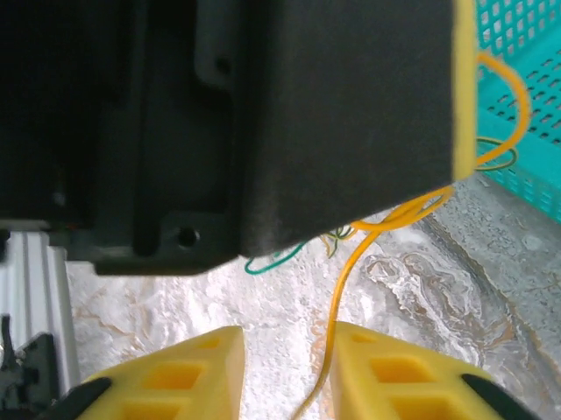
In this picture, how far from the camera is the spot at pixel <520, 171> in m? approx. 0.150 m
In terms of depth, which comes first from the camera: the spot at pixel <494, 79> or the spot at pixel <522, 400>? the spot at pixel <522, 400>
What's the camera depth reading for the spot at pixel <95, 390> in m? approx. 0.061 m
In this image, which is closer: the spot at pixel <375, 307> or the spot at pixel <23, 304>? the spot at pixel <375, 307>
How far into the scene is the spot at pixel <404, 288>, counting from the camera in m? approx. 0.240 m
